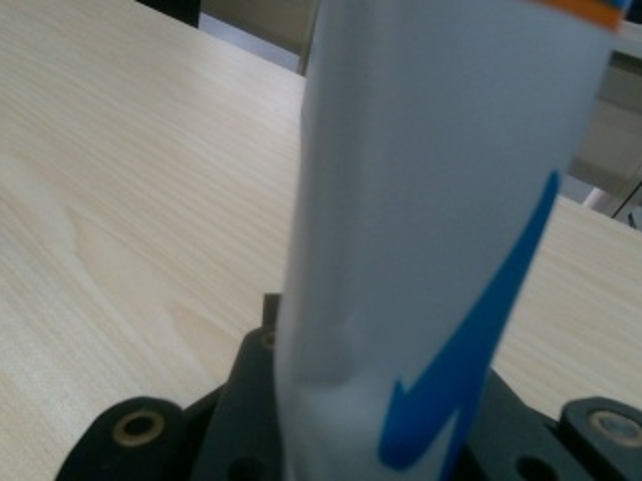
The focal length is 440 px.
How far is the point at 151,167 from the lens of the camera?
0.27 metres

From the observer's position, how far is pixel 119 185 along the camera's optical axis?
0.811ft

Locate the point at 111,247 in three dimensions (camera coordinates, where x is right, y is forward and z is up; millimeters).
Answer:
(-103, 206, -3)

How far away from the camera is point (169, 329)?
0.586 ft

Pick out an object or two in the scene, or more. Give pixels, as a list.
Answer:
- pouch (436,219)

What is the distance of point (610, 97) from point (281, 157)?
4.260 feet

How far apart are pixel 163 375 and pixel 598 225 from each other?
363mm

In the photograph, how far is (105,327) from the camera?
0.559 feet

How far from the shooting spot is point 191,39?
19.44 inches

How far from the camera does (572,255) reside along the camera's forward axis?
320 millimetres

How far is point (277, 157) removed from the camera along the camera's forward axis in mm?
324

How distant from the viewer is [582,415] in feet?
0.21

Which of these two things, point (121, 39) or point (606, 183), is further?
point (606, 183)

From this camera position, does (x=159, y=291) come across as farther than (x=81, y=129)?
No

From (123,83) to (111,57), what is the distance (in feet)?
0.20

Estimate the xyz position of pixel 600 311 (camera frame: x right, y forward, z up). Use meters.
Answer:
(0.167, 0.273, -0.043)

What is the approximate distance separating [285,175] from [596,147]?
4.393ft

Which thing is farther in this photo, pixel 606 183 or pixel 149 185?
pixel 606 183
